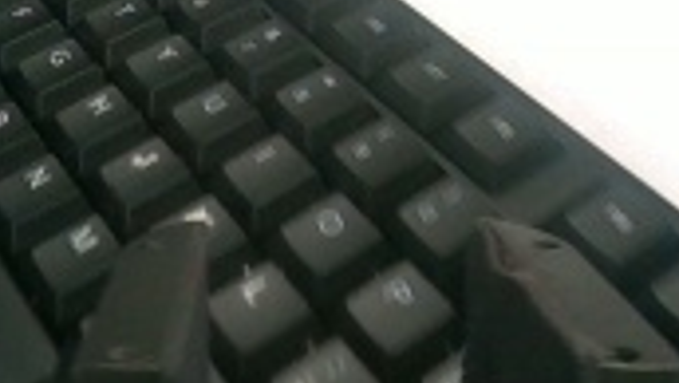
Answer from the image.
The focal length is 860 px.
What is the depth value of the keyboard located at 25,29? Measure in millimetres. 189 millimetres.
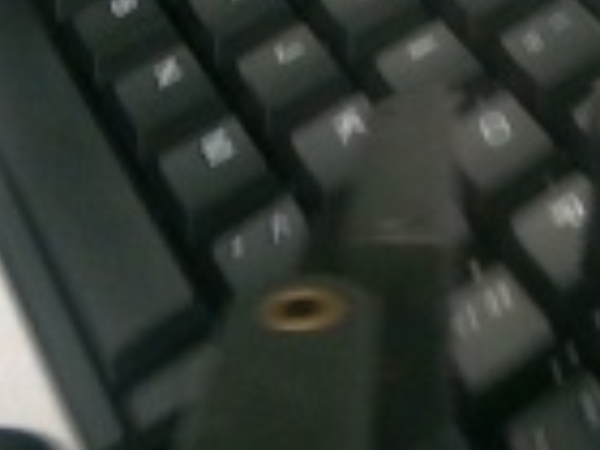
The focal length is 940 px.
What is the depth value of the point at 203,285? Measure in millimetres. 147 millimetres.
